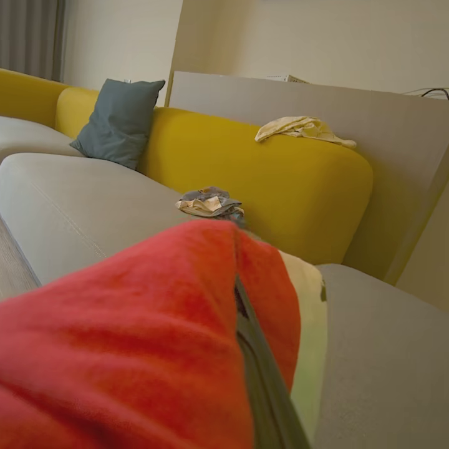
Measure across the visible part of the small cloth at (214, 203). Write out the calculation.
True size ≈ 18.7 cm
Edge pixels: (183, 195), (243, 211)
Apparent size = √((243 - 183)² + (211 - 195)²) = 62 px
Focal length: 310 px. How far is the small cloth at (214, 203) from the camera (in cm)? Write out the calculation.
Distance from the camera = focal length · true size / apparent size = 310 · 18.7 / 62 = 93.5 cm
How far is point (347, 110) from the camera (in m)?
1.084
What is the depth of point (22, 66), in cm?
273.5
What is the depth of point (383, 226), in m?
1.025
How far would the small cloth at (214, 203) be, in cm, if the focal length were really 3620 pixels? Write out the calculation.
Distance from the camera = focal length · true size / apparent size = 3620 · 18.7 / 62 = 1091.8 cm
